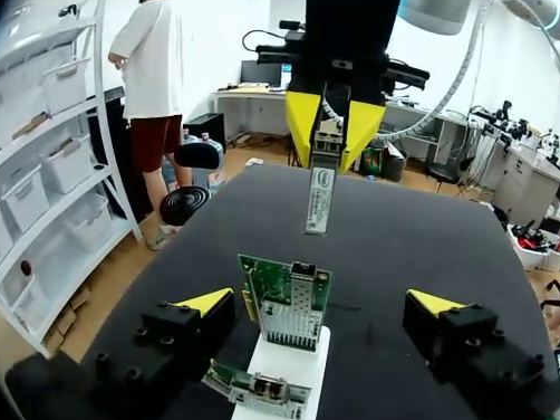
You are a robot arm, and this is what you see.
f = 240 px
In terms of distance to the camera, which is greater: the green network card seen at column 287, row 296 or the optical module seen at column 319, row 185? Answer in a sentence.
For the green network card seen at column 287, row 296 versus the optical module seen at column 319, row 185, the deeper object is the green network card.
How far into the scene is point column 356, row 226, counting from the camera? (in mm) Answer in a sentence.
Measured from the camera, point column 356, row 226 is 413 millimetres away.
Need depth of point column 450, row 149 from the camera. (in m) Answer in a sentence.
From where the picture was taken, point column 450, row 149 is about 2.098 metres away.
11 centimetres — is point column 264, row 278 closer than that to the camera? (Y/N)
N
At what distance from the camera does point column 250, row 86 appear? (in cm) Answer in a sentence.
The distance between the lens and point column 250, row 86 is 264.3 centimetres.
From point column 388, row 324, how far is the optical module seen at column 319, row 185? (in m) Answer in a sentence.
Going straight from point column 388, row 324 to the optical module seen at column 319, row 185 covers 0.229 metres.
